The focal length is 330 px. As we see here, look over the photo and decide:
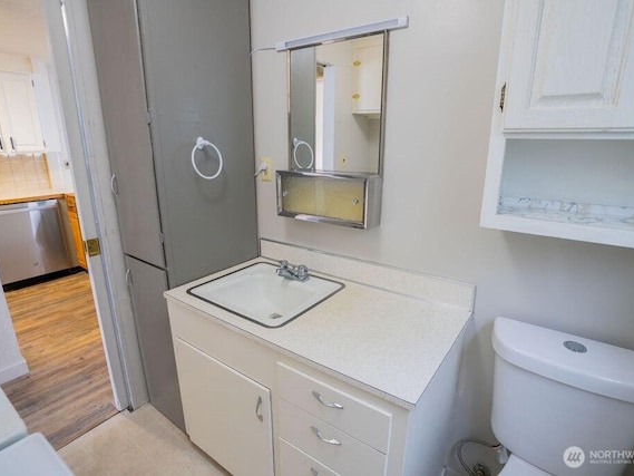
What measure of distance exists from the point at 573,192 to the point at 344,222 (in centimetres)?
78

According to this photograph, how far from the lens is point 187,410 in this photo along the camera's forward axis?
1.55 metres

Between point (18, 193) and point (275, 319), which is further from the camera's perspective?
point (18, 193)

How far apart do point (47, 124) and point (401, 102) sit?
4129 mm

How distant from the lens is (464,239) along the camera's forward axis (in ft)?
3.99

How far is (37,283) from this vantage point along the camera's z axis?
3534 millimetres

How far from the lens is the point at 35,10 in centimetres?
233

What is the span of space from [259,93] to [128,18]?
0.59 meters

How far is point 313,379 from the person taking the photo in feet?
3.23

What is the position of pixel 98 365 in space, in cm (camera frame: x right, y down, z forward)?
(-150, 87, 224)

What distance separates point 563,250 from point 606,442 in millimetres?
550

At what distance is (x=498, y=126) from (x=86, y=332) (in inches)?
122

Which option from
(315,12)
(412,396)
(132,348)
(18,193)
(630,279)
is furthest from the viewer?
(18,193)

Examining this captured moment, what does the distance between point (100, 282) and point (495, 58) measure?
195 cm

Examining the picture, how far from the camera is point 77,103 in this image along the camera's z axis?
1.46 m

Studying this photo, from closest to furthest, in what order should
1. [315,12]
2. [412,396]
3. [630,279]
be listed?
1. [412,396]
2. [630,279]
3. [315,12]

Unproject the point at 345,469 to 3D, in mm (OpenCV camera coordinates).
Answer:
(86, 690, 973)

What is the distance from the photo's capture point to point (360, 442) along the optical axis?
919mm

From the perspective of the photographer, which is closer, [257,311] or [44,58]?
[257,311]

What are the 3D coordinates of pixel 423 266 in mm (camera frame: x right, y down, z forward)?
(434, 118, 1328)

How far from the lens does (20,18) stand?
96.0 inches

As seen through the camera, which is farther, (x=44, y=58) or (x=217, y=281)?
(x=44, y=58)

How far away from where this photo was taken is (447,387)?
1160 millimetres
